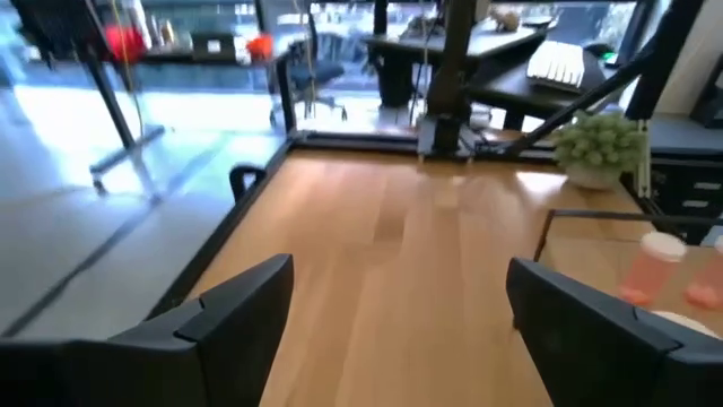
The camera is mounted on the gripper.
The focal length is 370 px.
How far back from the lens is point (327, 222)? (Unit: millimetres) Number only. 666
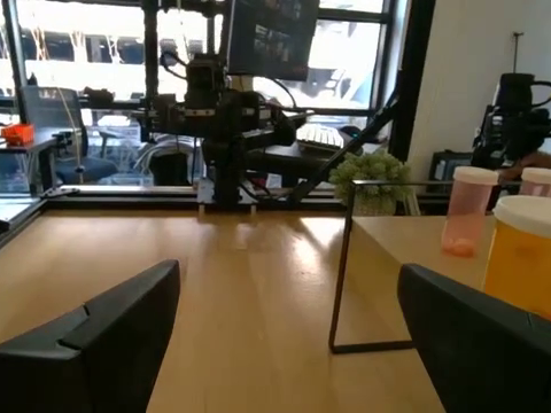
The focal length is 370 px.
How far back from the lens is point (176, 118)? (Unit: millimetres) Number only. 602
